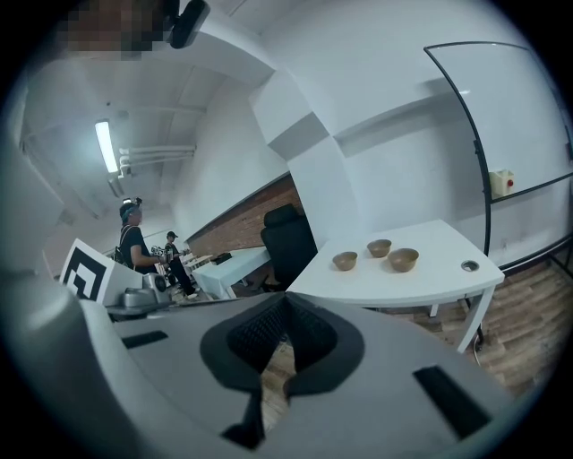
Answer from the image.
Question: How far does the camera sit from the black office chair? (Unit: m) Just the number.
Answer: 1.24

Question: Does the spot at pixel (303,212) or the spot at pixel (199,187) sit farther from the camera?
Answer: spot at pixel (199,187)

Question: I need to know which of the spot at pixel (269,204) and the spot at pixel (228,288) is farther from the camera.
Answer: spot at pixel (269,204)

